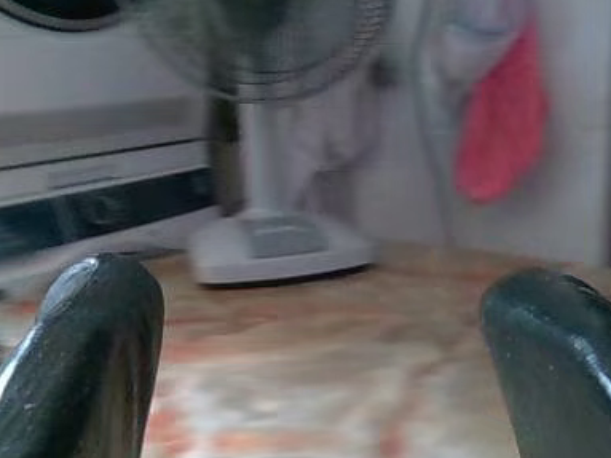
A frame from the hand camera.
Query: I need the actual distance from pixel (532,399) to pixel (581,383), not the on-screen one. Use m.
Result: I get 0.016 m.
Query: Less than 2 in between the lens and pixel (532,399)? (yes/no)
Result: No
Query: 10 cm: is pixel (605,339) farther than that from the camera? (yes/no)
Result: No
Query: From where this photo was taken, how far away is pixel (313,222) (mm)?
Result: About 869 mm from the camera.
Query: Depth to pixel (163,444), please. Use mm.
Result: I'd say 452 mm.
